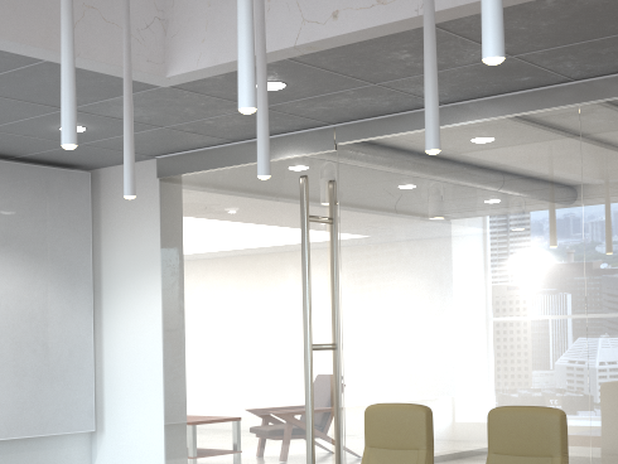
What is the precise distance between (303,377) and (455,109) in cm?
246

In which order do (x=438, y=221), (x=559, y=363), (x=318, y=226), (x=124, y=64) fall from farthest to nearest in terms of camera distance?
1. (x=318, y=226)
2. (x=438, y=221)
3. (x=559, y=363)
4. (x=124, y=64)

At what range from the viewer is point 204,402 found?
972cm

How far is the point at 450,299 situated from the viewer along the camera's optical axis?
8335mm

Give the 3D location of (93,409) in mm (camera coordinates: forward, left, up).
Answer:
(10383, 2031, -1674)

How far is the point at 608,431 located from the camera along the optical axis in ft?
24.8

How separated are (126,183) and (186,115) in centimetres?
214

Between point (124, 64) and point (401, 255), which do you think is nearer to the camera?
point (124, 64)

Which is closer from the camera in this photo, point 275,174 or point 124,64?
point 124,64

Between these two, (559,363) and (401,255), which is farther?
(401,255)

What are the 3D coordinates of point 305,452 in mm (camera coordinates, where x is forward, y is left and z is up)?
(9028, 24, -1787)

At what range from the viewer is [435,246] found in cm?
844

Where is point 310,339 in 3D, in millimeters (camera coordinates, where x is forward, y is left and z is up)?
(8850, -14, -854)

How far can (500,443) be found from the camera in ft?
19.9

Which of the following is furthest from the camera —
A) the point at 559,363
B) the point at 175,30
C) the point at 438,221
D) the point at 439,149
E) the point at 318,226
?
the point at 318,226

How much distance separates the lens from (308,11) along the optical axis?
654 centimetres

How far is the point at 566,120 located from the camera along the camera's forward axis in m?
7.90

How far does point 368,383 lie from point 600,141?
251 cm

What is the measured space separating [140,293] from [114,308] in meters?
0.39

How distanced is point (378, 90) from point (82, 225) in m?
3.80

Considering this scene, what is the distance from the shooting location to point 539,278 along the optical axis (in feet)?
26.0

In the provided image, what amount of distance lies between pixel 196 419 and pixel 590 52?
4688 mm

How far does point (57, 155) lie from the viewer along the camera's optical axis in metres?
9.98
